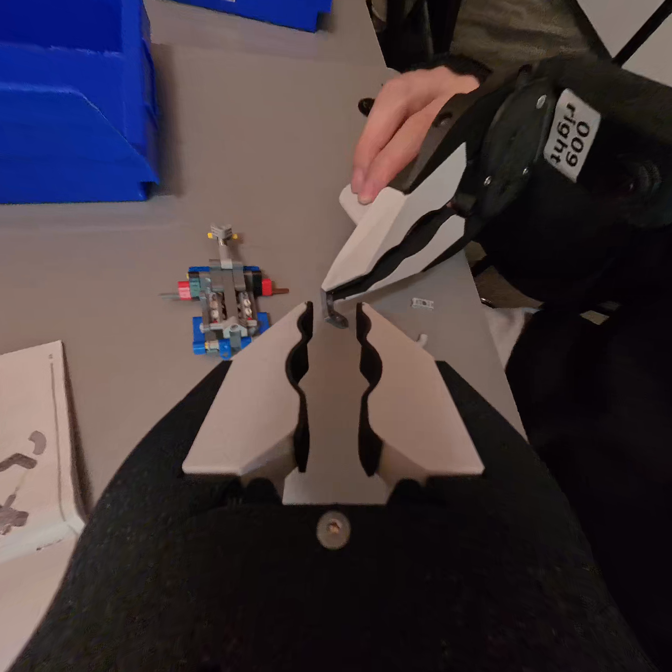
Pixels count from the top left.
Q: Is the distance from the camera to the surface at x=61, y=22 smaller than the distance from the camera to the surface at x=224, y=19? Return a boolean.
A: True
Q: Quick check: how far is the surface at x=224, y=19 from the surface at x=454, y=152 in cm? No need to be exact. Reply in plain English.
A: Close to 48 cm.
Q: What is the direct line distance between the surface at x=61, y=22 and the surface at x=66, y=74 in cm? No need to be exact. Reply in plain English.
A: My estimate is 4 cm.
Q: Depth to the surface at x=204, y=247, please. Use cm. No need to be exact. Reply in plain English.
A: About 26 cm from the camera.
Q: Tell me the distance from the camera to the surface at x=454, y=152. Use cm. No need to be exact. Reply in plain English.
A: 14 cm or so.
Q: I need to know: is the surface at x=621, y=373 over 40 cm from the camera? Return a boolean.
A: False
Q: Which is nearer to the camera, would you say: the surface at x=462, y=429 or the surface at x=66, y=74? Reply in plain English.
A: The surface at x=462, y=429 is closer to the camera.
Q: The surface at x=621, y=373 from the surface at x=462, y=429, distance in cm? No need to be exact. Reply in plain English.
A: They're about 29 cm apart.
